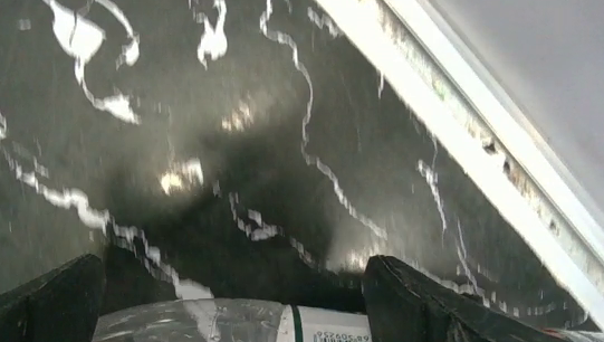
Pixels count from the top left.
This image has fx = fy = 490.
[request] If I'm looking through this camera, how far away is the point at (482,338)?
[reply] 8.2 cm
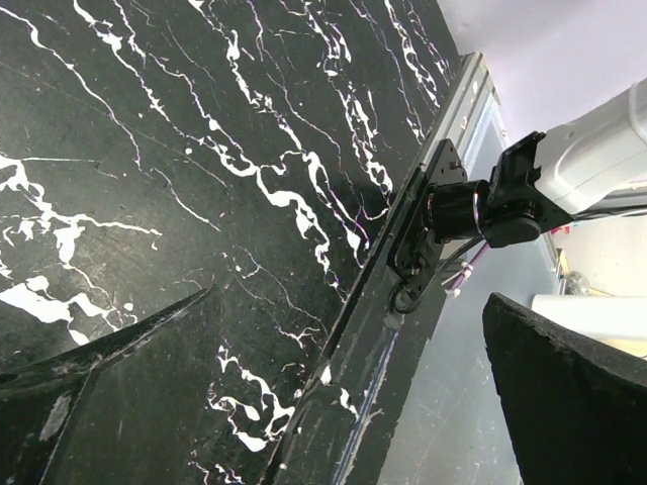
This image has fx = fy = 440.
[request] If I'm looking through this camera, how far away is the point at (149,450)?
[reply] 10.1 cm
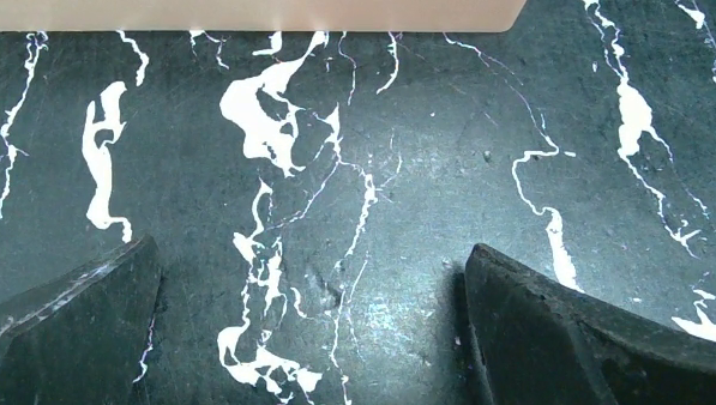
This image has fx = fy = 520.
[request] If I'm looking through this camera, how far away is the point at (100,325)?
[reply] 10.6 cm
